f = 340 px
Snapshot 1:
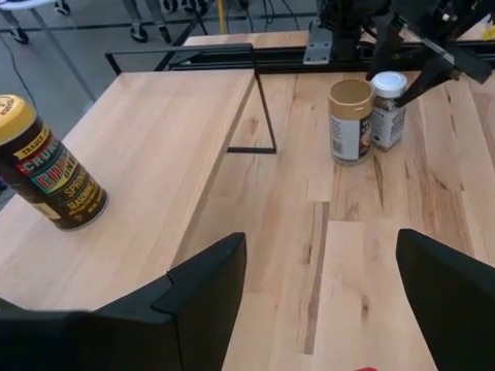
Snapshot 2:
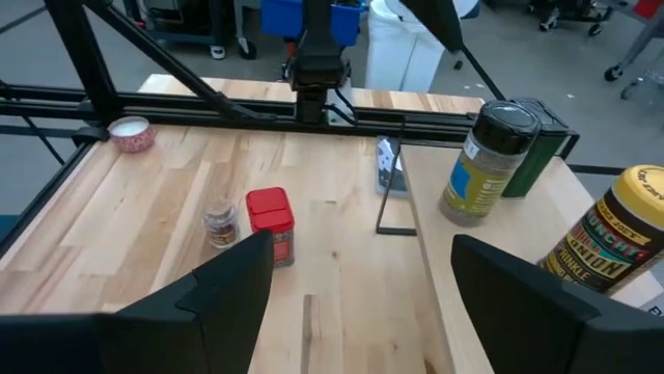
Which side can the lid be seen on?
Right
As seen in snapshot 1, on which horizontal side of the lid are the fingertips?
Left
